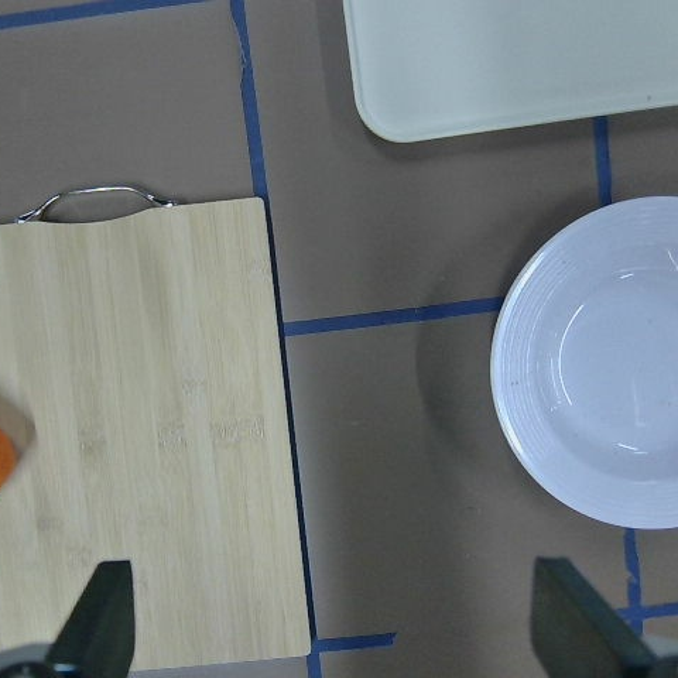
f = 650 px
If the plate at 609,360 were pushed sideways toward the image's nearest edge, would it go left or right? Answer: Right.
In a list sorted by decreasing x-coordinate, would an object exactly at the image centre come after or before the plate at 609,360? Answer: After.
